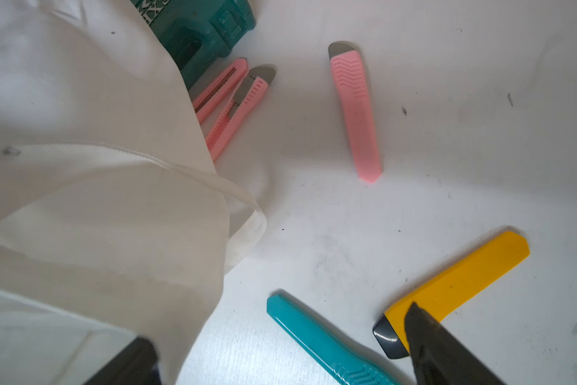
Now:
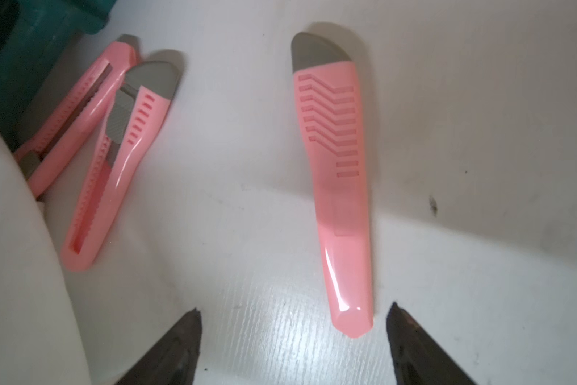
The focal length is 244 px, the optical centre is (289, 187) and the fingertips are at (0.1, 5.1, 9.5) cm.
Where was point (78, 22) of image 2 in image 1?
[222, 49]
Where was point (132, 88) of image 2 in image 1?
[249, 77]
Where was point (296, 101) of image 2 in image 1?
[332, 71]
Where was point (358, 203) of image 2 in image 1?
[366, 109]
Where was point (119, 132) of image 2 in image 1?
[241, 97]
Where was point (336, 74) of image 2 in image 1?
[351, 55]
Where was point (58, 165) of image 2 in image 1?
[203, 115]
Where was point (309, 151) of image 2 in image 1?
[340, 89]
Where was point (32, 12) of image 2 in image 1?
[209, 43]
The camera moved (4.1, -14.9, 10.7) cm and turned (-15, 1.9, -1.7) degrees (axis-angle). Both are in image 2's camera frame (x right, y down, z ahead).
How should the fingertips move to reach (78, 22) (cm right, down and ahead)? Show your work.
In image 1: (222, 49)
Lens distortion: small
Corrected for the turn = (222, 49) rotated by (15, -1.9, 1.7) degrees = (203, -58)
Parallax in x = 203 - 78 = 125 px
Pixels from centre = 203 - 289 = -86 px
Depth = (focal length × move right - pixels from centre × move ahead) / parallax = (244 × 4.1 - (-86) × 10.7) / 125 = (1000.4 - (-920.2)) / 125 = 1920.6 / 125 = 15.4 cm
Right of the camera ≈ -13.4 cm
Down from the camera ≈ -9.8 cm
From the fingertips = (right, down, depth) - fingertips = (-13.4, -9.8, 15.4) - (0.1, 5.1, 9.5) = (-13.5, -14.9, 5.9) cm
Between the fingers? no
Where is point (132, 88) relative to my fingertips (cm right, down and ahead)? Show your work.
In image 1: (249, 77)
Lens distortion: small, but non-square pixels can throw off triangulation
Estimated depth ≈ 15.1 cm
Right of the camera ≈ -9.8 cm
Down from the camera ≈ -5.8 cm
From the fingertips = (right, down, depth) - fingertips = (-9.8, -5.8, 15.1) - (0.1, 5.1, 9.5) = (-9.9, -10.9, 5.6) cm
Between the fingers? no
